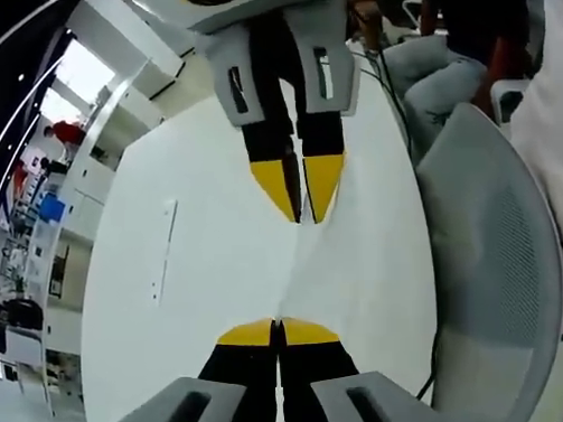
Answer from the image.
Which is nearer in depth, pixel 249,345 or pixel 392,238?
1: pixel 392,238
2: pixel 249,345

2

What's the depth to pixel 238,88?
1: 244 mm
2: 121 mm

2

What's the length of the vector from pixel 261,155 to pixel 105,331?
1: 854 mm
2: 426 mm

1

